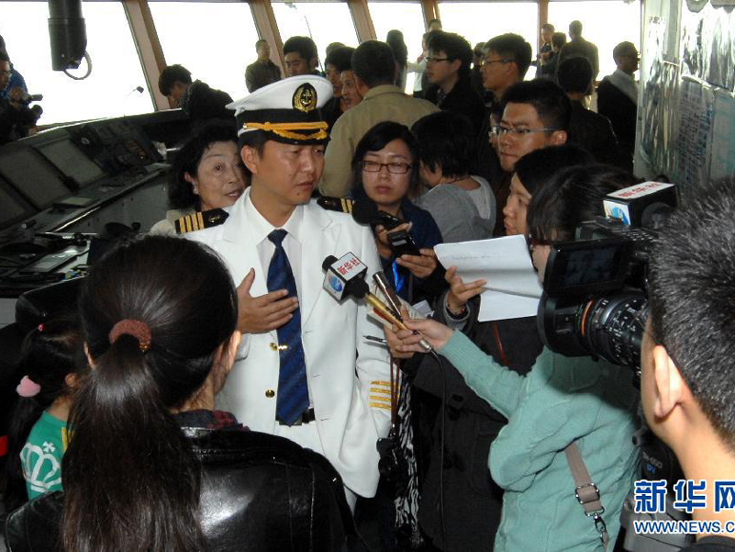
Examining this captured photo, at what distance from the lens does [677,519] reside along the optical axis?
1418mm

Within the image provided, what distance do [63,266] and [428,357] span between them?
1.92 metres

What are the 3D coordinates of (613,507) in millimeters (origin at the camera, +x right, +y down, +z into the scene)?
(496, 466, 1719)

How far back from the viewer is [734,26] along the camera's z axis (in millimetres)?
2286

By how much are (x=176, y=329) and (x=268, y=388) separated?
912 millimetres

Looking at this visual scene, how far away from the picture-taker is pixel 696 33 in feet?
9.51

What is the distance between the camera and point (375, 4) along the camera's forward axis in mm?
13085

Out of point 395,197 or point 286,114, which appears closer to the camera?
point 286,114

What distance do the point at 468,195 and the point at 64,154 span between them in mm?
3086

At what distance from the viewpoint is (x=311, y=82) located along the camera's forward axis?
244 cm

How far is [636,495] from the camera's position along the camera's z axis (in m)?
1.37

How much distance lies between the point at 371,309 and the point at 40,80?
783cm

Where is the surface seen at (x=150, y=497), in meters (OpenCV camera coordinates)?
(-0.31, 0.31, 1.21)

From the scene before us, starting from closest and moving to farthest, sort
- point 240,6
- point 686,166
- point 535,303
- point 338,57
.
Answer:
1. point 535,303
2. point 686,166
3. point 338,57
4. point 240,6

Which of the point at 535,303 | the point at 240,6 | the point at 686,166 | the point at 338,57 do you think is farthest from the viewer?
the point at 240,6

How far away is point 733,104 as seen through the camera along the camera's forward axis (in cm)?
226

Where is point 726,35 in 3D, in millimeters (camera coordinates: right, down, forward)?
(1003, -672, 2381)

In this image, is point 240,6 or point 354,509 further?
point 240,6

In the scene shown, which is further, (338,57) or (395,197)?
(338,57)

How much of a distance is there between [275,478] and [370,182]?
1.88m

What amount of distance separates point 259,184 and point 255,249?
0.19 metres

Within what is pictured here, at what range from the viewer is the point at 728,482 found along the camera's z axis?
857mm

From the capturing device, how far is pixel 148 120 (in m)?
6.95
